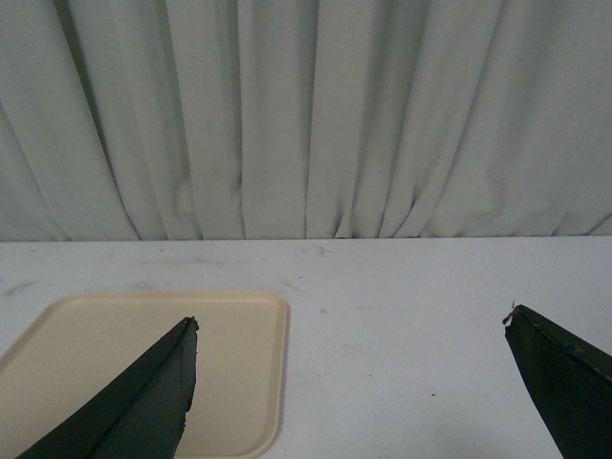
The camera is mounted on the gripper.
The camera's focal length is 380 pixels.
Looking at this photo, is the spot at pixel (598, 243) farther from the camera than the plate seen at (239, 373)? Yes or no? -> Yes.
Find how much deeper the spot at pixel (296, 237) is than the spot at pixel (192, 86) in this image. Answer in cm. No need to be exact. Just the number. -> 17
Work out whether the spot at pixel (387, 284) or the spot at pixel (317, 17) is the more distant one. -> spot at pixel (387, 284)
What's the camera depth reading for the spot at pixel (382, 35) in cm? No need to be exact. Just the number. -> 46
In this picture, how far from the camera is the spot at pixel (533, 16) in cm? No need to be exact. Just the number. -> 45
What is the distance between the spot at pixel (533, 16) and the plate seen at (239, 373), measured point to point in cm? No need to be exact. Just the number. -> 53
